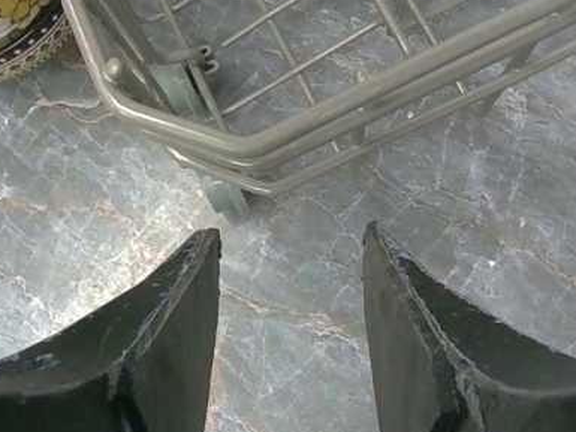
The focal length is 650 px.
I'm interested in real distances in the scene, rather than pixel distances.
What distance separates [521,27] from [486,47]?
11mm

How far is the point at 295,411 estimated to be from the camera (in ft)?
0.967

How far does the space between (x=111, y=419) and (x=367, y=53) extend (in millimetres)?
284

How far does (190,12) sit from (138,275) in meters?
0.139

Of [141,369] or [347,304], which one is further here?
[347,304]

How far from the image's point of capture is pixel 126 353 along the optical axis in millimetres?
80

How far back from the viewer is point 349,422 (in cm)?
29.2

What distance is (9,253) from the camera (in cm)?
32.0

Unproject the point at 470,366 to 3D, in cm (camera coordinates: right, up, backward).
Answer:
(2.0, -1.7, -7.3)

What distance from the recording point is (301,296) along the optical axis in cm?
30.4

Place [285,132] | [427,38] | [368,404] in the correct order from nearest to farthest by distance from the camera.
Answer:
[285,132] → [368,404] → [427,38]

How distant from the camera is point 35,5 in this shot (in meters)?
0.263

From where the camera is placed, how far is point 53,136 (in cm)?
32.9

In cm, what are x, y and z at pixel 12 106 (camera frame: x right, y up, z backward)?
(-14.3, 5.7, -33.5)

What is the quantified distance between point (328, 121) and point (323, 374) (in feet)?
0.551

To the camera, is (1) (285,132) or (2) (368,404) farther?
(2) (368,404)

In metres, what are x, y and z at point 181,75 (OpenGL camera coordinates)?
(-0.048, 0.064, -0.291)

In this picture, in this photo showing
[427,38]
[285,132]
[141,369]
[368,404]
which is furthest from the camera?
[427,38]

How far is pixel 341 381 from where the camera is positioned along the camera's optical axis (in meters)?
0.295

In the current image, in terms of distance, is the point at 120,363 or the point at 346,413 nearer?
the point at 120,363

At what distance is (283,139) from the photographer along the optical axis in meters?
0.158

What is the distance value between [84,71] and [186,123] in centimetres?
20.1

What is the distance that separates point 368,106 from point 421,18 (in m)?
0.171
